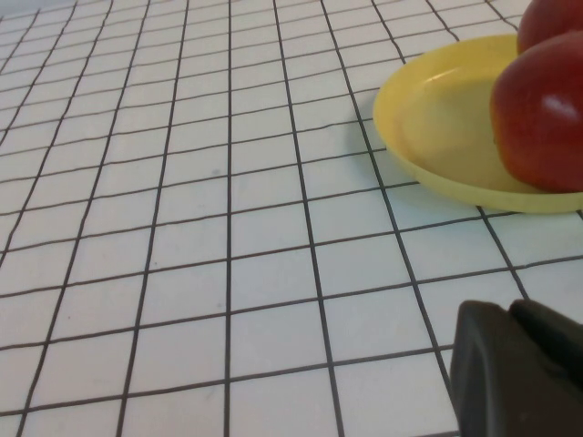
Q: In terms of distance to the camera, which is greater: the apple at (542, 113) or the yellow plate at (428, 119)? Tell me briefly.
A: The farther one is the yellow plate.
Q: Between point (294, 274) and point (300, 169), how much farther out is the latter? A rough figure will do. Tell me briefly.
A: I'd say 7 cm.
Q: How far back from the lens is point (474, 248)? A rough figure will do. Tell me briefly.
A: It's about 29 cm away.
Q: Depth of point (264, 21) from the viewer? A rough figure will do. Tell me briefly.
A: Estimated at 56 cm.
